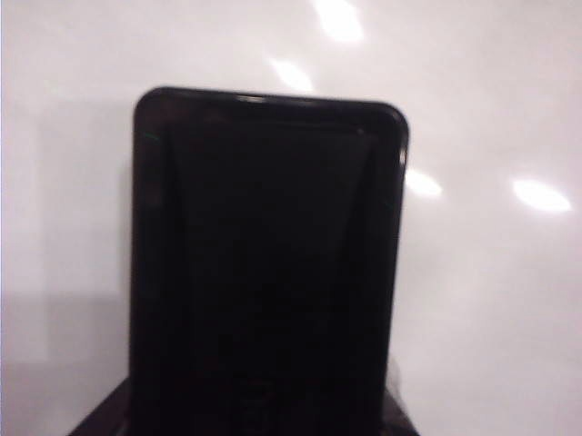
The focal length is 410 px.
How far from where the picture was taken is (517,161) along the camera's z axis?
0.118m

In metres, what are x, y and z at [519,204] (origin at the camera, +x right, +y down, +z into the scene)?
(0.064, -0.003, 0.119)

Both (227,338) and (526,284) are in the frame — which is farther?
(526,284)

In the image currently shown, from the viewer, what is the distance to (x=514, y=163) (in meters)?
0.118

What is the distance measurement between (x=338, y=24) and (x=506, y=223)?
0.240 ft

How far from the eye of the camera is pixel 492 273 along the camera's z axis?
121 mm

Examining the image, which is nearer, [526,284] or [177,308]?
[177,308]

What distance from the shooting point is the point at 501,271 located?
0.397 ft

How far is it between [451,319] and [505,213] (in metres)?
0.034

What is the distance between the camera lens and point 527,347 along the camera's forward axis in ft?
0.409

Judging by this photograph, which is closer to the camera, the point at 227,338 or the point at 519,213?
the point at 227,338

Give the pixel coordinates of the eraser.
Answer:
[268, 263]

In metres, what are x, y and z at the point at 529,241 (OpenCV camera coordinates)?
(0.068, 0.007, 0.121)

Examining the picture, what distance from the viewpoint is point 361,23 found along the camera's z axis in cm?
11.0

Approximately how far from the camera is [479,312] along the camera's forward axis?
12.2 centimetres

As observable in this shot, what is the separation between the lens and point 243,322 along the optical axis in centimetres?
8.4
